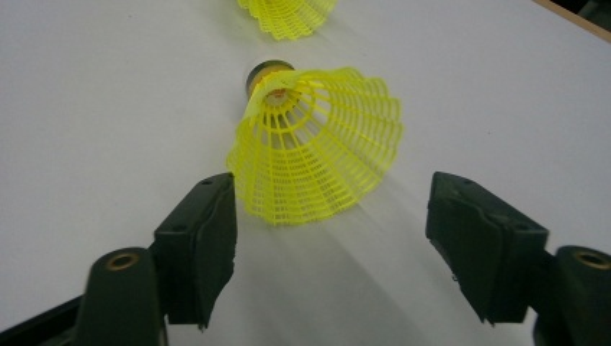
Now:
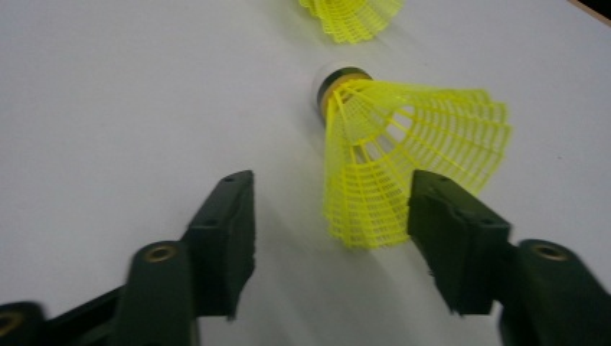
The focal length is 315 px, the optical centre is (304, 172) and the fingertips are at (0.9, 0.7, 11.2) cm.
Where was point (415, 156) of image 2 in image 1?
[338, 136]
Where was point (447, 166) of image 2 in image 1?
[364, 142]
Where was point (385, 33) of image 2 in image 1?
[326, 28]
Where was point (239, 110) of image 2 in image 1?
[178, 107]
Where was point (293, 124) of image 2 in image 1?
[228, 118]
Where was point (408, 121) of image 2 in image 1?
[327, 105]
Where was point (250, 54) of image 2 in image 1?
[190, 55]
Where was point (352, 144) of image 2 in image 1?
[281, 132]
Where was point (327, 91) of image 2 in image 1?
[252, 84]
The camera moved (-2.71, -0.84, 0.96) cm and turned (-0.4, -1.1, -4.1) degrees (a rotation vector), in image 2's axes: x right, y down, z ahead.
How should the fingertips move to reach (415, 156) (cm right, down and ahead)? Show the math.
In image 1: (338, 136)
Lens distortion: small
With the camera's turn undone = (338, 136) rotated by (0.4, 1.1, 4.1) degrees = (347, 136)
Parallax in x = 347 - 415 = -68 px
Pixels from centre = 347 - 304 = 43 px
Depth = (focal length · move right - pixels from centre · move ahead) / parallax = (315 · (-2.71) - 43 · 0.96) / (-68) = (-853.65 - 41.28) / (-68) = -894.93 / (-68) = 13.2 cm
Right of the camera = (x - centre x) · depth / focal length = (415 - 304) · 13.2 / 315 = 4.7 cm
Down from the camera = (y - centre y) · depth / focal length = (156 - 172) · 13.2 / 315 = -0.7 cm
From the fingertips = (right, down, depth) - fingertips = (4.7, -0.7, 13.2) - (0.9, 0.7, 11.2) = (3.8, -1.4, 2.0) cm
Would closing now pinch that exact spot? no
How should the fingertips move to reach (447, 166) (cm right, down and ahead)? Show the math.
In image 1: (364, 142)
Lens distortion: small
With the camera's turn undone = (364, 142) rotated by (0.4, 1.1, 4.1) degrees = (372, 144)
Parallax in x = 372 - 447 = -75 px
Pixels from centre = 372 - 304 = 68 px
Depth = (focal length · move right - pixels from centre · move ahead) / parallax = (315 · (-2.71) - 68 · 0.96) / (-75) = (-853.65 - 65.28) / (-75) = -918.93 / (-75) = 12.3 cm
Right of the camera = (x - centre x) · depth / focal length = (447 - 304) · 12.3 / 315 = 5.6 cm
Down from the camera = (y - centre y) · depth / focal length = (166 - 172) · 12.3 / 315 = -0.2 cm
From the fingertips = (right, down, depth) - fingertips = (5.6, -0.2, 12.3) - (0.9, 0.7, 11.2) = (4.7, -0.9, 1.1) cm
Would closing now pinch that exact spot? maybe
